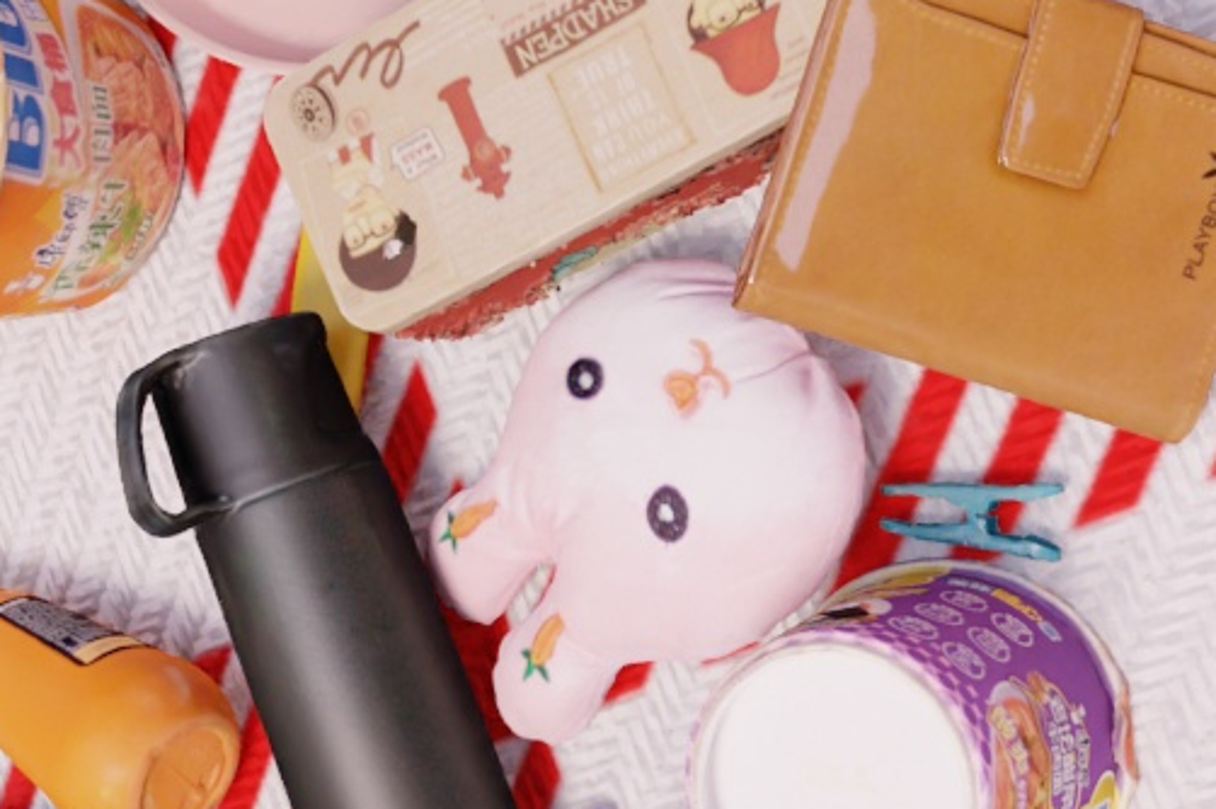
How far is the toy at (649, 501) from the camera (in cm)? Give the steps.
Edge pixels: (438, 583), (836, 375)
Physical size ~ 13.5 cm
Apparent size = sqrt((836 - 438)**2 + (583 - 375)**2) = 449 px
Focal length ~ 2220 px
Distance = focal length * physical size / apparent size = 2220 * 13.5 / 449 = 66.7 cm
